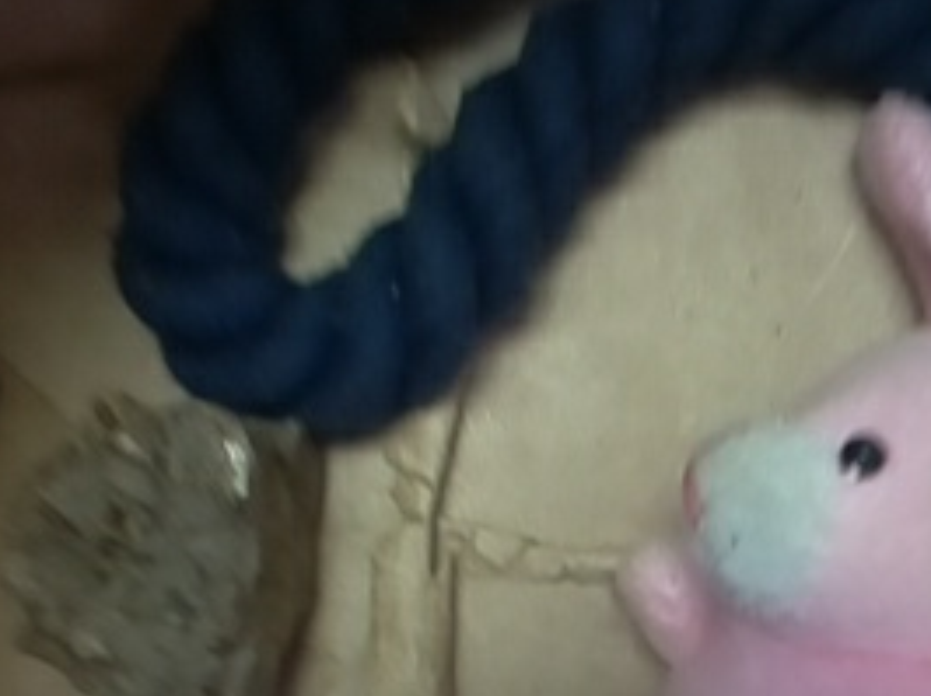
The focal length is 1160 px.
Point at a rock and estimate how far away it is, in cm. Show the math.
Pixel: (152, 564)
Endpoints: (12, 531), (315, 604)
Size in the image = √((315 − 12)² + (604 − 531)²) = 312 px
True size ≈ 3.3 cm
Distance = focal length × true size ÷ size in the image = 1160 × 3.3 ÷ 312 = 12.3 cm
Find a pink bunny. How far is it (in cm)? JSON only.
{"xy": [883, 662], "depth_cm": 10.3}
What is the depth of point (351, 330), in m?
0.12
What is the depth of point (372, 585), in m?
0.14
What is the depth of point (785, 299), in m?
0.13
